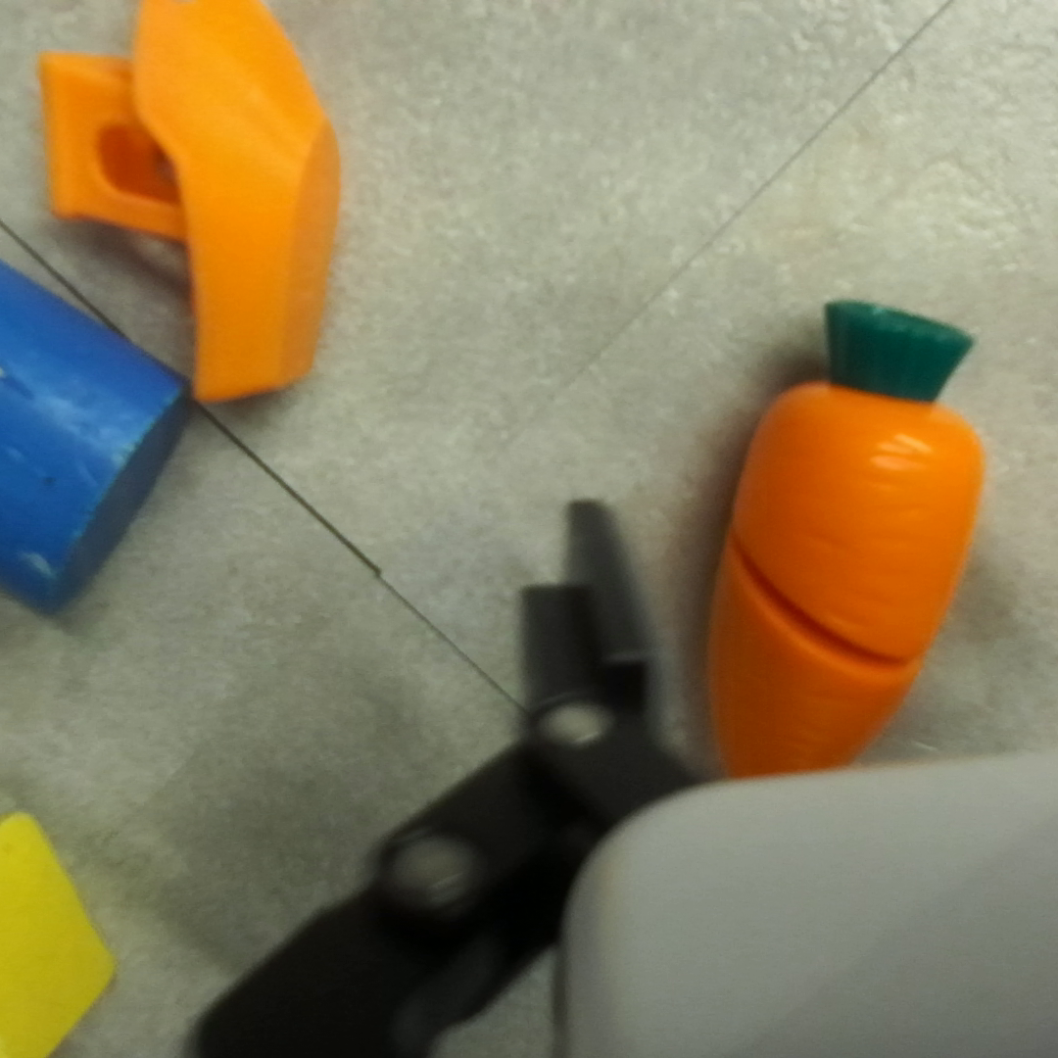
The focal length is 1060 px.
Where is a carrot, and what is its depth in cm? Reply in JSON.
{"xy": [860, 479], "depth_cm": 14.7}
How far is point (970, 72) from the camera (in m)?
0.159
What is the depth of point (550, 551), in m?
0.182
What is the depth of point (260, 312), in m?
0.151
